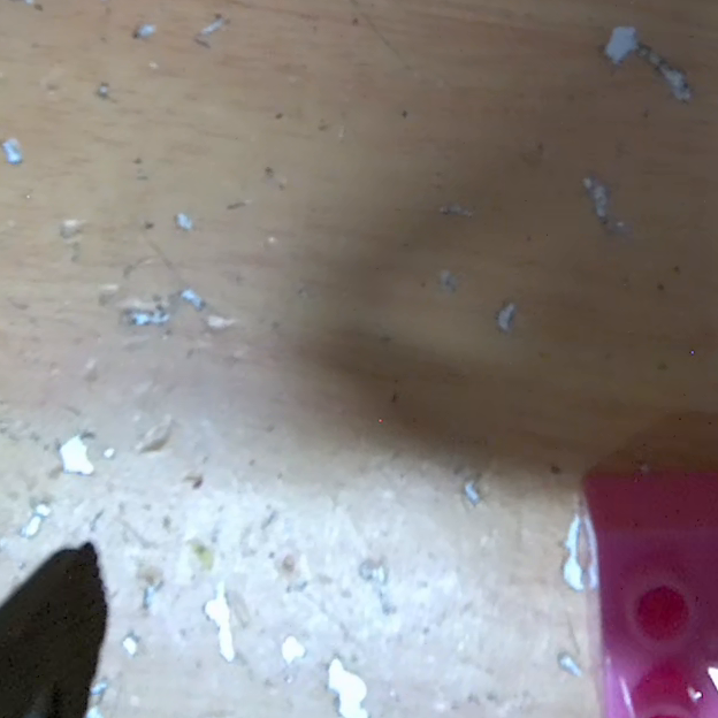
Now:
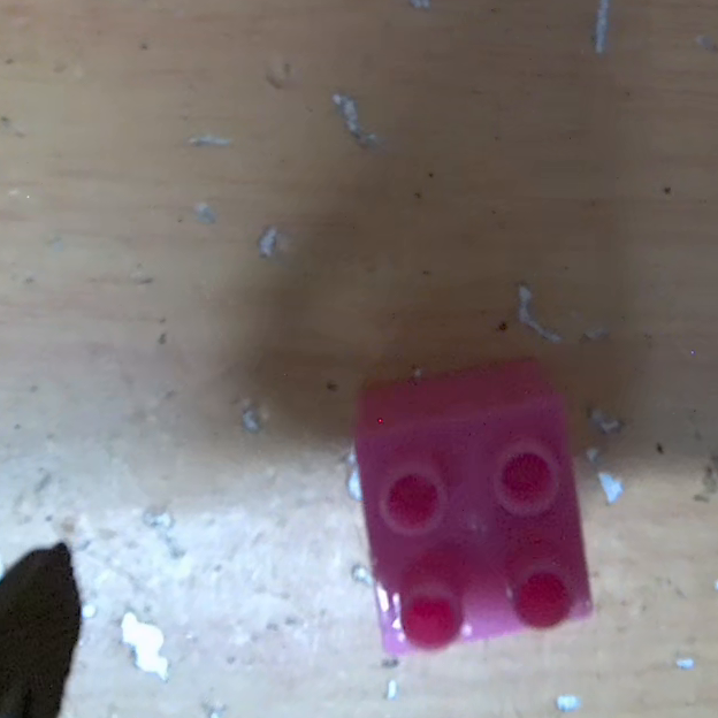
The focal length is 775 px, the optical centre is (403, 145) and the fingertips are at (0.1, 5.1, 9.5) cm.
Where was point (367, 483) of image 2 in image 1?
[599, 580]
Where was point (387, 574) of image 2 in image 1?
[621, 679]
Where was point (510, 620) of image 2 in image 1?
out of view
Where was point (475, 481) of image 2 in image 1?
out of view
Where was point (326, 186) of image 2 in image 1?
[568, 269]
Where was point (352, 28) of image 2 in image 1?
[609, 114]
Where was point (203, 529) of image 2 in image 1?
[415, 590]
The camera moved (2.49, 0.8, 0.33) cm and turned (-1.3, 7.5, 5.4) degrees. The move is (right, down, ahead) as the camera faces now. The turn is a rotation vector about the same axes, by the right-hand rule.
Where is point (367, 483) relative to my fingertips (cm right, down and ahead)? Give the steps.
Match in image 1: (599, 580)
Lens distortion: small
Without the rotation = (599, 580) rotated by (1.3, -7.5, -5.4) degrees = (530, 531)
Disparity in x = 530 - 367 = 163 px
Pixels from centre = 530 - 403 = 127 px
Depth = (focal length * move right - pixels from centre * move ahead) / disparity = (775 * 2.49 - 127 * 0.33) / 163 = (1929.75 - 41.91) / 163 = 1887.84 / 163 = 11.6 cm
Right of the camera ≈ -0.6 cm
Down from the camera ≈ 4.7 cm
Offset = (right, down, depth) - fingertips = (-0.6, 4.7, 11.6) - (0.1, 5.1, 9.5) = (-0.7, -0.4, 2.1) cm
If I closed now, would that point be between the fingertips? no
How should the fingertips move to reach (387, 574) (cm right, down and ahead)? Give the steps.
Match in image 1: (621, 679)
Lens distortion: small
Without the rotation = (621, 679) rotated by (1.3, -7.5, -5.4) degrees = (558, 620)
Disparity in x = 558 - 387 = 171 px
Pixels from centre = 558 - 403 = 155 px
Depth = (focal length * move right - pixels from centre * move ahead) / disparity = (775 * 2.49 - 155 * 0.33) / 171 = (1929.75 - 51.15) / 171 = 1878.6 / 171 = 11.0 cm
Right of the camera ≈ -0.2 cm
Down from the camera ≈ 5.7 cm
Offset = (right, down, depth) - fingertips = (-0.2, 5.7, 11.0) - (0.1, 5.1, 9.5) = (-0.3, 0.6, 1.5) cm
If I closed now, would that point be between the fingertips? maybe
